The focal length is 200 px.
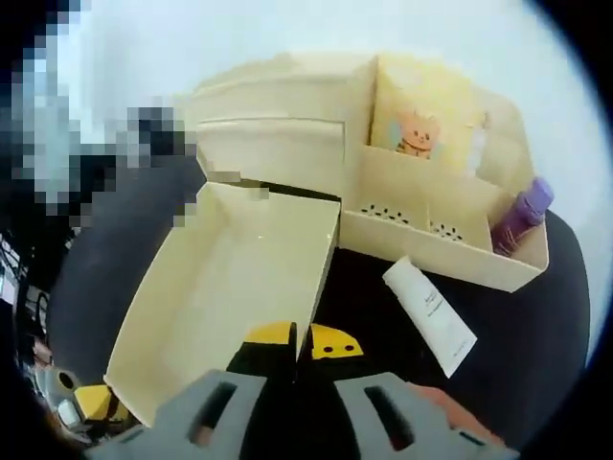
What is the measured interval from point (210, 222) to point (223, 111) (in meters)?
0.10

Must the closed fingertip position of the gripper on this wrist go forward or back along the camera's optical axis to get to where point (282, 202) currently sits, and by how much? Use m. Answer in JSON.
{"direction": "forward", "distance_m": 0.036}

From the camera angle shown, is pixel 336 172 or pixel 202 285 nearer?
pixel 336 172

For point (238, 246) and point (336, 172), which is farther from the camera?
point (238, 246)

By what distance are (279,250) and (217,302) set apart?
6.8 centimetres

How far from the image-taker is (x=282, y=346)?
0.08m

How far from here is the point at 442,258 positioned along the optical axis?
0.14 m

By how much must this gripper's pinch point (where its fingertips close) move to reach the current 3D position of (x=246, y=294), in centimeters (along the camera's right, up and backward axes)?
(-5.7, 0.3, -2.3)

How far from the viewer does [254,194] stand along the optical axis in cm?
16.5

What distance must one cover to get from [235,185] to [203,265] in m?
0.08

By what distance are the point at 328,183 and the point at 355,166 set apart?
0.03 metres

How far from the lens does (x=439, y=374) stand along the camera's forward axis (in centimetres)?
10.3

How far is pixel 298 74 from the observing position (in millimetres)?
76

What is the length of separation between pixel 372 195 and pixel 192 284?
0.643ft

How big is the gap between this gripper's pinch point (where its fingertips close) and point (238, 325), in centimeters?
6.5

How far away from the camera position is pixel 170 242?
144 mm

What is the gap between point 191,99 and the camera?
4.12 inches

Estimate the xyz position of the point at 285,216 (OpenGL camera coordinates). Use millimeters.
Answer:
(-15, 10, -165)

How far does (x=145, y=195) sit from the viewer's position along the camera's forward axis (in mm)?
286

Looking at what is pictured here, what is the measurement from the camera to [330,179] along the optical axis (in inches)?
4.97

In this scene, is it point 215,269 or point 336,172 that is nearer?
point 336,172

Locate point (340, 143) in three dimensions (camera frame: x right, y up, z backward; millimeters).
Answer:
(19, 46, -101)

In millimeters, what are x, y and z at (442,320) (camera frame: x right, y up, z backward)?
(107, -71, -118)

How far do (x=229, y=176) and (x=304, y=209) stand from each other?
0.237ft

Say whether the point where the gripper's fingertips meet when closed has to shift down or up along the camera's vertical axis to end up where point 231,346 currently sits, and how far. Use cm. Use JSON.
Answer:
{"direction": "down", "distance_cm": 3.3}
